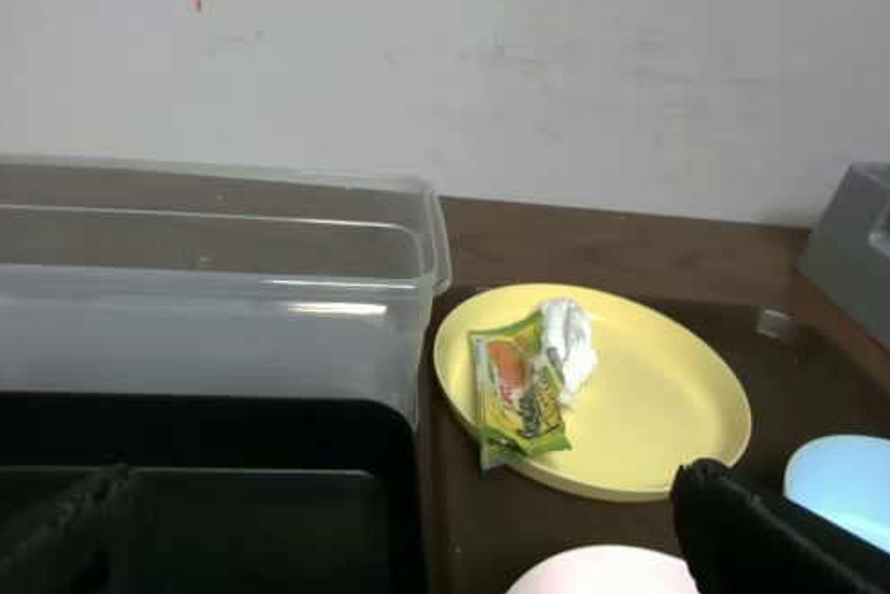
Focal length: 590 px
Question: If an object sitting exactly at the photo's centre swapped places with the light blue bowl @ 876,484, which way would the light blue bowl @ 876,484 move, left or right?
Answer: left

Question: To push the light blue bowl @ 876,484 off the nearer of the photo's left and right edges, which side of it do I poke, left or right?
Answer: left

